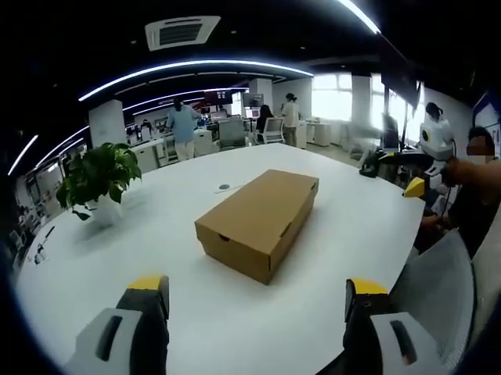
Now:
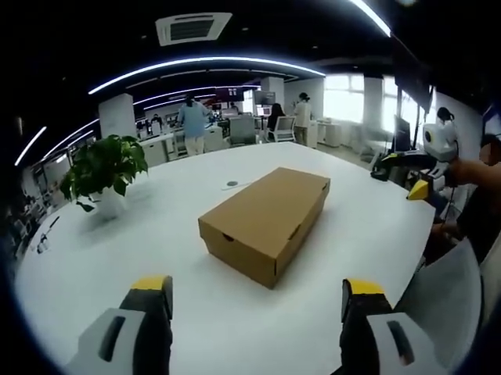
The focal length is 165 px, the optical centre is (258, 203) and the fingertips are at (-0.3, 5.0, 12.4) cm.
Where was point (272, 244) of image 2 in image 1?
[265, 242]
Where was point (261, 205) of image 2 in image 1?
[253, 206]
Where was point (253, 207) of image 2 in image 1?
[245, 209]
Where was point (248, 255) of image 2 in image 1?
[243, 253]
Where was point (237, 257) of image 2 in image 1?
[232, 256]
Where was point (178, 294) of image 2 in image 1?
[173, 294]
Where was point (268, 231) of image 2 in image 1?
[261, 230]
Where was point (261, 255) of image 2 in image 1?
[256, 253]
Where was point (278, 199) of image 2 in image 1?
[269, 200]
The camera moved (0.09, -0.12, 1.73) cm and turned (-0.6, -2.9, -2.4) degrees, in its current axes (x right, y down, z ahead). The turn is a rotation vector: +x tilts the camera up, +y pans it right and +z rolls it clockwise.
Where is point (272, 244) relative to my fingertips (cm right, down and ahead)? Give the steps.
Same point in image 1: (265, 242)
Lens distortion: small
Corrected for the turn = (265, 242) rotated by (0.6, 2.9, 2.4) degrees = (272, 241)
Parallax in y = 241 - 244 = -3 px, too small to triangulate
Depth ~ 21.9 cm
Right of the camera ~ 1.9 cm
Down from the camera ~ 5.7 cm
Offset = (right, down, depth) - fingertips = (1.9, 5.7, 21.9) - (-0.3, 5.0, 12.4) = (2.2, 0.7, 9.5) cm
Would closing now pinch that exact spot? no
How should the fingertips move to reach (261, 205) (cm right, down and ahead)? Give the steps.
Same point in image 1: (253, 206)
Lens distortion: small
Corrected for the turn = (253, 206) rotated by (0.6, 2.9, 2.4) degrees = (261, 204)
Parallax in y = 204 - 205 = -1 px, too small to triangulate
Depth ~ 30.4 cm
Right of the camera = (x - centre x) * depth / focal length = (261 - 258) * 30.4 / 165 = 0.6 cm
Down from the camera = (y - centre y) * depth / focal length = (205 - 203) * 30.4 / 165 = 0.4 cm
Offset = (right, down, depth) - fingertips = (0.6, 0.4, 30.4) - (-0.3, 5.0, 12.4) = (0.9, -4.6, 18.0) cm
Would closing now pinch that exact spot? no
